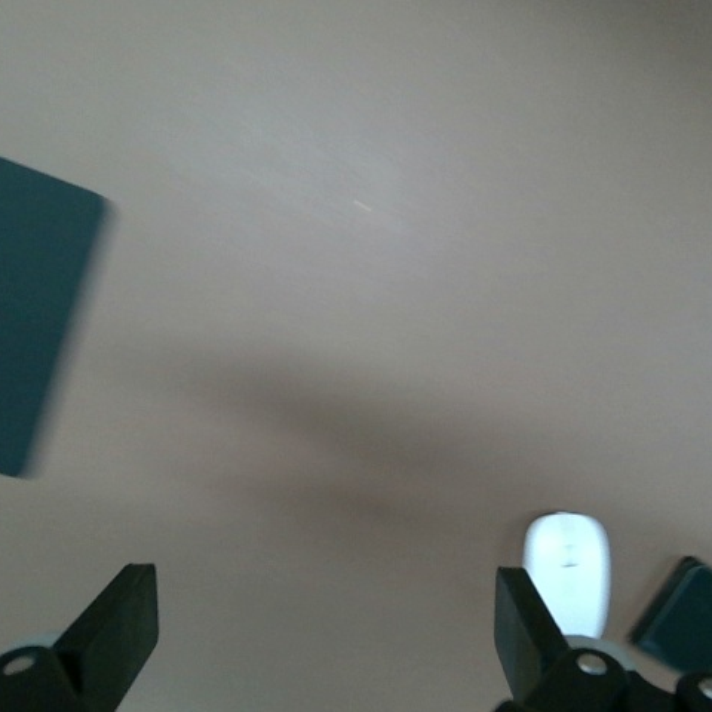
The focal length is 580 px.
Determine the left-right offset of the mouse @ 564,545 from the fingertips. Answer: 157 millimetres right or so.
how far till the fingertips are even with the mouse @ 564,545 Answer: Approximately 248 millimetres.
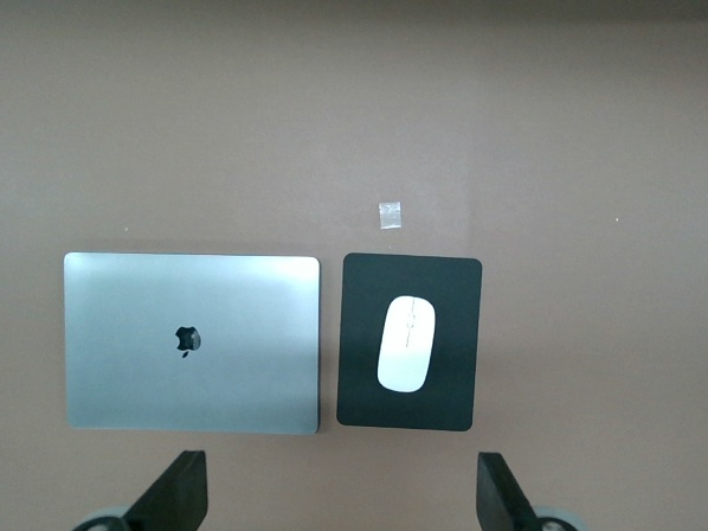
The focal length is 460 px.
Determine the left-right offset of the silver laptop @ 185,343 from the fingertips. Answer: 212 millimetres left or so.
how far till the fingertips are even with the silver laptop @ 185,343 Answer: Approximately 377 millimetres.
